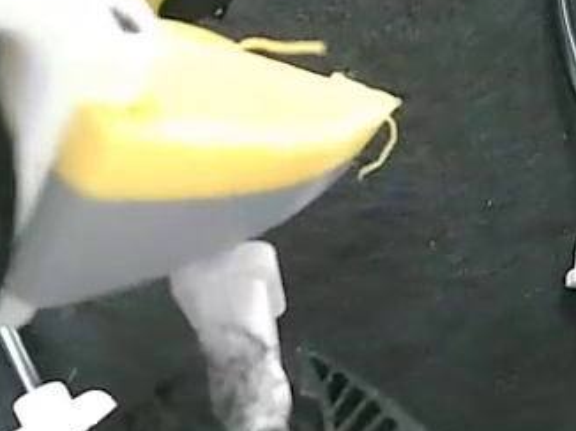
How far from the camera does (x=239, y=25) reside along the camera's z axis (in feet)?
0.73

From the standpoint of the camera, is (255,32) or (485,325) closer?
(485,325)

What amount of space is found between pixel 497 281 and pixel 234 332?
104 mm

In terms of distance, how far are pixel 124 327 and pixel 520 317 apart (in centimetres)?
9.8

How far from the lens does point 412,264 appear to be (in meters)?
0.20

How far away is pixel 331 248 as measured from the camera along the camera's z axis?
0.20 metres

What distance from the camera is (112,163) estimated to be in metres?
0.08

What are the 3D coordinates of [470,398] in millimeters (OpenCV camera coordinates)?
(44, 44, 191)

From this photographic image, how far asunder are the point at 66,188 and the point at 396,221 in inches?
5.48

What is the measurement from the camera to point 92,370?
7.39 inches

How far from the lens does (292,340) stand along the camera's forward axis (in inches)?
7.61

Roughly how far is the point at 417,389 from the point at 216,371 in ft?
0.28

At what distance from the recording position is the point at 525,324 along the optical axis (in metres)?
0.20

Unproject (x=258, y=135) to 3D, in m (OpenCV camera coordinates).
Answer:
(-0.003, -0.009, 0.091)

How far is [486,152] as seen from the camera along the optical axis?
0.707 ft

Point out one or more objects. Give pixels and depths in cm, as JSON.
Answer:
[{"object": "white plug", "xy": [241, 324], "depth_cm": 11.9}]

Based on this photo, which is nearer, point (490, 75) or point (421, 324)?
point (421, 324)

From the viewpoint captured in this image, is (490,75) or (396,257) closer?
(396,257)
